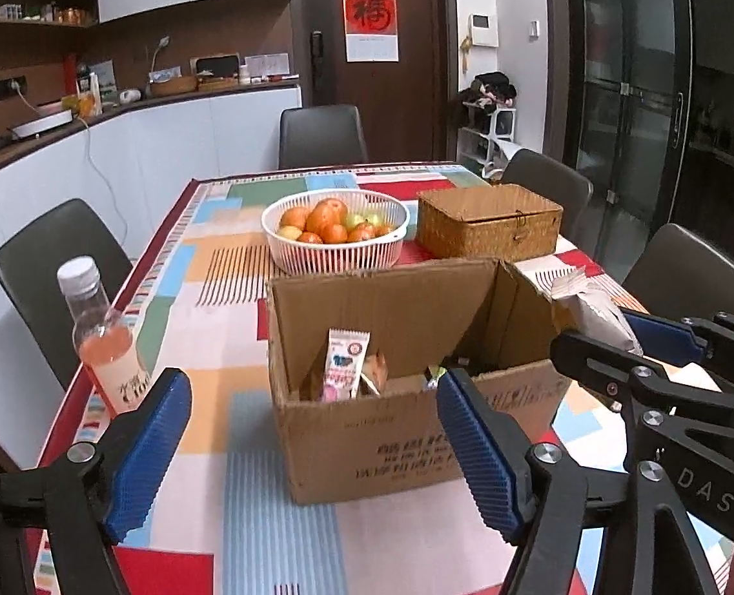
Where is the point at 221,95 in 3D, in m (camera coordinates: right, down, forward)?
(-0.700, -1.002, 1.681)

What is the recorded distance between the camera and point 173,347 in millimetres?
485

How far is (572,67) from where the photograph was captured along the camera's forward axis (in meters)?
1.559

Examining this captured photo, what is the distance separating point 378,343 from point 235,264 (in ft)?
1.243

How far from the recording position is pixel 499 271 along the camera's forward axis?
387 mm

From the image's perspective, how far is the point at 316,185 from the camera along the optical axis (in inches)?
41.57

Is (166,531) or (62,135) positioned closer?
(166,531)

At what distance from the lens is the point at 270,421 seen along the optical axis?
398 millimetres

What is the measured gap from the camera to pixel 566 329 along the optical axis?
0.148m

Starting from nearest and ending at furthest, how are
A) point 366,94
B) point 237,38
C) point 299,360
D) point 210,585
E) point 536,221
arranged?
point 210,585, point 299,360, point 536,221, point 237,38, point 366,94

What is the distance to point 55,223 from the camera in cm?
68.8

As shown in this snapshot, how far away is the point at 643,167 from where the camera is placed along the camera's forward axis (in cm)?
133.1

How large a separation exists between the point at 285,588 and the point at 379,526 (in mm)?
97

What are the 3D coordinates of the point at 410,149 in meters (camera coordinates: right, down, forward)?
(0.309, -0.983, 2.532)

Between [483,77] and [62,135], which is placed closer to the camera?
[62,135]

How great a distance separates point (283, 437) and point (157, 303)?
41.7cm

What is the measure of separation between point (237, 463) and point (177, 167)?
1896mm

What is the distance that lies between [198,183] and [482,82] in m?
1.816

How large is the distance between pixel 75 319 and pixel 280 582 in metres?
0.294

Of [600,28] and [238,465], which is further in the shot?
[600,28]

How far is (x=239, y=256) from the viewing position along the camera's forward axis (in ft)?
2.314

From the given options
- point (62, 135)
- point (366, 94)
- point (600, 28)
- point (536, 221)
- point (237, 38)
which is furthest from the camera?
point (366, 94)

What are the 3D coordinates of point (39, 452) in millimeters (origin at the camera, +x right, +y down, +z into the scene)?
(-930, 485, 800)
